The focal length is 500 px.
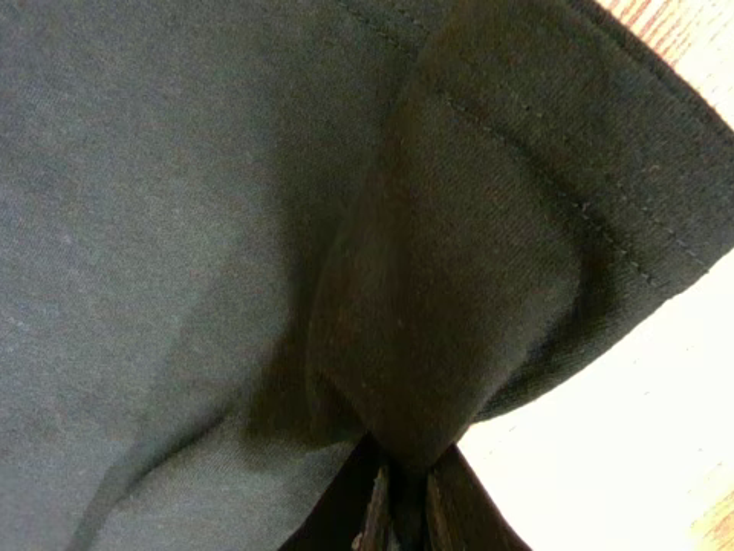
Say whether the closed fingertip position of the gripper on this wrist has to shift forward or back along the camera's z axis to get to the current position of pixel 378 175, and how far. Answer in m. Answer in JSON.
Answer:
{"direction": "forward", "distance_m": 0.024}

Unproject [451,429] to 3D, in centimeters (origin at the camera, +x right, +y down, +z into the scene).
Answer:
(1.8, 3.3, 10.4)

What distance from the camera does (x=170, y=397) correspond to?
156 millimetres

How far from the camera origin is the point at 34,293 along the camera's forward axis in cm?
14.5

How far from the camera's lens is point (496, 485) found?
16.4 cm

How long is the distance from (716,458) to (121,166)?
0.196 m

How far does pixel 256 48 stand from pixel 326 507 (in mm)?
98

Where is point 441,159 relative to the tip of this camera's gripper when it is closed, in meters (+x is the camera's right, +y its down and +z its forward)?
(0.009, -0.060, 0.014)

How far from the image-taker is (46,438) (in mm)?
165

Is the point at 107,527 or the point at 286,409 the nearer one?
the point at 286,409

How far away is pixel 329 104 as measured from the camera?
11.8cm

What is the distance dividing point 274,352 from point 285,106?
6.7cm

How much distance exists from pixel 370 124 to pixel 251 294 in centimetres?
5.6

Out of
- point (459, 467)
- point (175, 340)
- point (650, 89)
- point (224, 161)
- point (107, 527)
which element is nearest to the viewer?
point (459, 467)

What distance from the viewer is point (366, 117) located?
0.386 ft

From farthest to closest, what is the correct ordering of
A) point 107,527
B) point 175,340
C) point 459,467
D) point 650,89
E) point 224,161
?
point 107,527 → point 175,340 → point 224,161 → point 650,89 → point 459,467

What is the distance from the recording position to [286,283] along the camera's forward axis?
13.6cm

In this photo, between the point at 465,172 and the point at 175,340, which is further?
the point at 175,340

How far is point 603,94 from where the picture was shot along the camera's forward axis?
10.0cm

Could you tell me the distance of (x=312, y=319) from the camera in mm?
137

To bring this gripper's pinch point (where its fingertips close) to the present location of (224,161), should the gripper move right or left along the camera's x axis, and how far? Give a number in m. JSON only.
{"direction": "left", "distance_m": 0.042}

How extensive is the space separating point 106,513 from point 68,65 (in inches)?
5.78

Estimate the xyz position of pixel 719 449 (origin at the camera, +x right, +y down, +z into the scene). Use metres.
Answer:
(0.113, 0.056, 0.150)

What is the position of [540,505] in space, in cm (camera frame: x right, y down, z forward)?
(6.0, 7.9, 16.6)

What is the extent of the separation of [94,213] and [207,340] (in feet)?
0.146

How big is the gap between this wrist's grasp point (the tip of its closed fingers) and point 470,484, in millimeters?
28
